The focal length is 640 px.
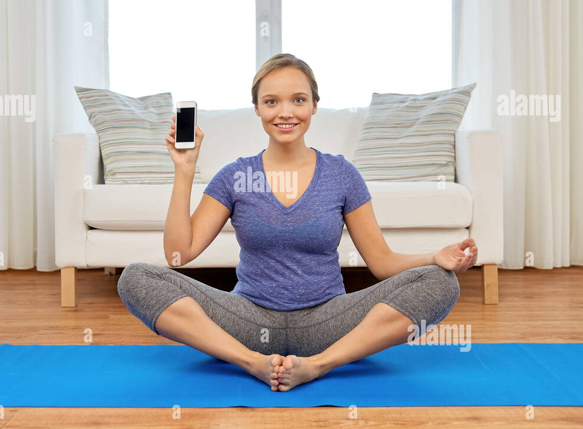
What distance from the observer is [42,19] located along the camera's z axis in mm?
3296

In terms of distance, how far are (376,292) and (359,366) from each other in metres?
0.22

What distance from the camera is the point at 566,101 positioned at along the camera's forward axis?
11.0 ft

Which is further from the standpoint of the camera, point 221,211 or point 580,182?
point 580,182

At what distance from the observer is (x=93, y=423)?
122 cm

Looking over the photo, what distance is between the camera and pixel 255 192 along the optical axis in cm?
154

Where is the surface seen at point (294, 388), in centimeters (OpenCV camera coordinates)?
(1, 38, 141)

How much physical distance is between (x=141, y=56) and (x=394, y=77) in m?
1.45

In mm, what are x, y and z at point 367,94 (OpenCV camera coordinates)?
(429, -682, 3633)

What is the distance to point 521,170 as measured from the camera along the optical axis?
3.37m

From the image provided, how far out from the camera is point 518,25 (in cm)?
335

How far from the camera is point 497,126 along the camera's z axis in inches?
134

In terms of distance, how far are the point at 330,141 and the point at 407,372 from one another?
5.64 feet

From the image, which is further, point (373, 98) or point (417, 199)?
point (373, 98)

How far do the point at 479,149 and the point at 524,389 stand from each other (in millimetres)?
1301

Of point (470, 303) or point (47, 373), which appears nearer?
point (47, 373)

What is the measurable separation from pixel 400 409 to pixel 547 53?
8.65 ft

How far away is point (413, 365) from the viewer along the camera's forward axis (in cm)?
161

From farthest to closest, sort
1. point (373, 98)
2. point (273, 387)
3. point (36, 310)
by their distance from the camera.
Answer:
point (373, 98), point (36, 310), point (273, 387)

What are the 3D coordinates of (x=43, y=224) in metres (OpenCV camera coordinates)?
(-1.31, 0.05, 3.30)

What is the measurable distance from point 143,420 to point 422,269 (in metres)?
0.68

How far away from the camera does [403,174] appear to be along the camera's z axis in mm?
2781

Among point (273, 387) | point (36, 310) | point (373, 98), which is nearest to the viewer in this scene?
point (273, 387)
